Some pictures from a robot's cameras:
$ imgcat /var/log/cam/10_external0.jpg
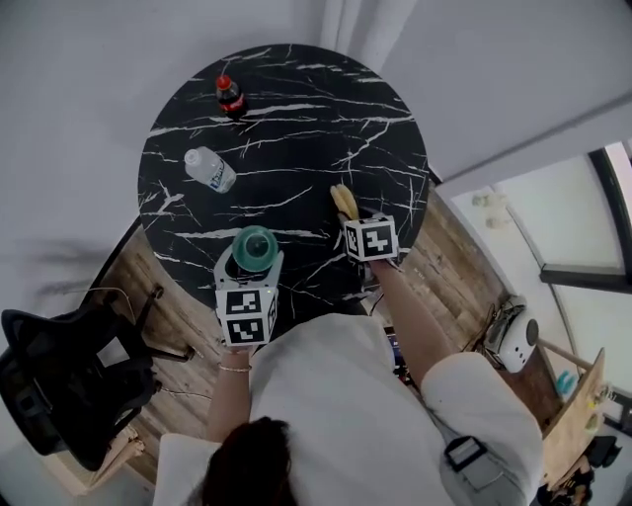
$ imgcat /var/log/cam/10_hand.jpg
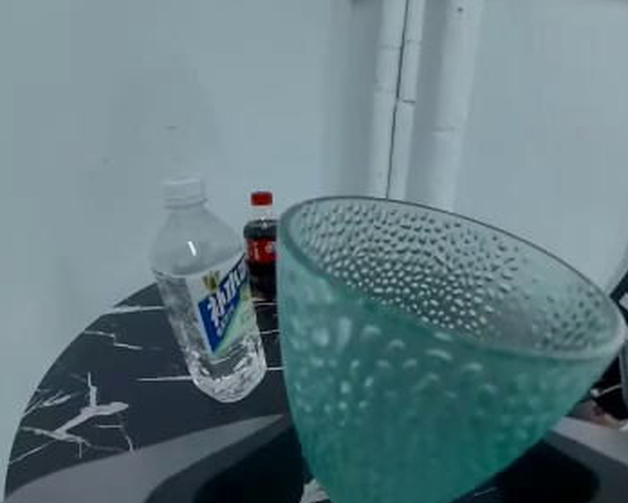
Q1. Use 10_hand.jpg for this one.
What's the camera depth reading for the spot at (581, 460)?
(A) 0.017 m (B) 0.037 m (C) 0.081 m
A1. (B)

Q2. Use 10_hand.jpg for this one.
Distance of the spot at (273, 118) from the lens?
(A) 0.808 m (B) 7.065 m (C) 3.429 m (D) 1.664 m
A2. (A)

